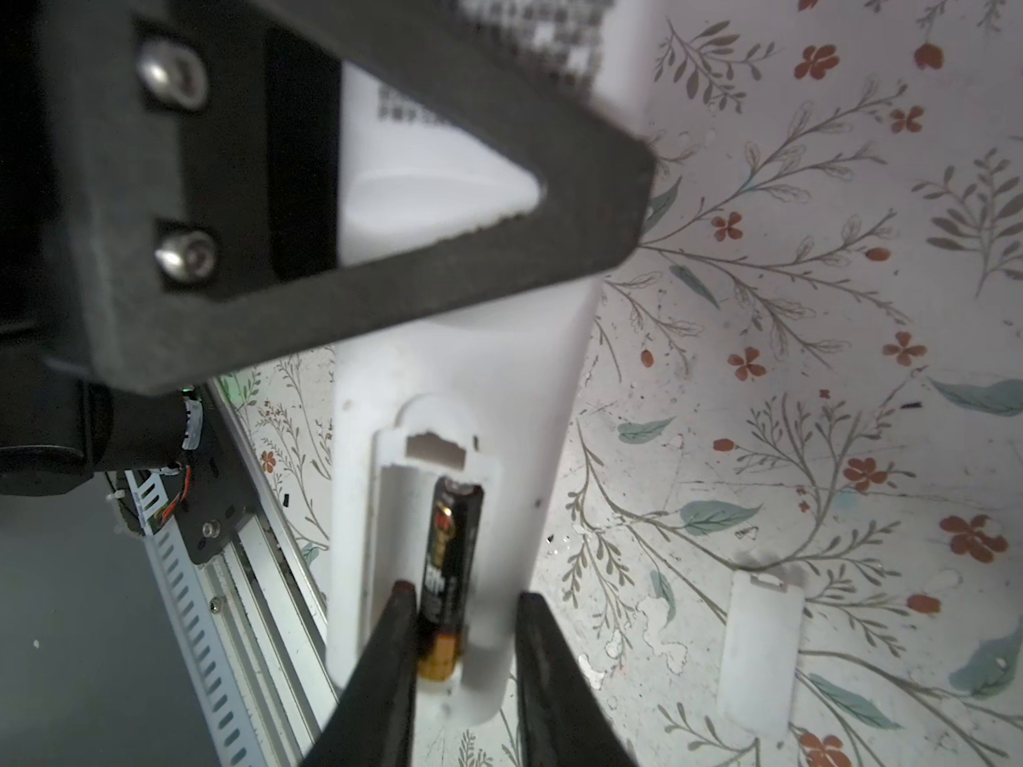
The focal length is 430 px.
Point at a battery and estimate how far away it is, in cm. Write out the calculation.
Pixel: (458, 499)
Edge pixels: (422, 576), (468, 583)
Span in the image = sqrt((468 - 422)^2 + (583 - 576)^2) = 47 px
Real span ≈ 1.0 cm
Depth = focal length * real span / span in the image = 430 * 1.0 / 47 = 9.1 cm
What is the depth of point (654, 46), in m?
0.060
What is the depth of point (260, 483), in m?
0.307
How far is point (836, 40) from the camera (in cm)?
19.6
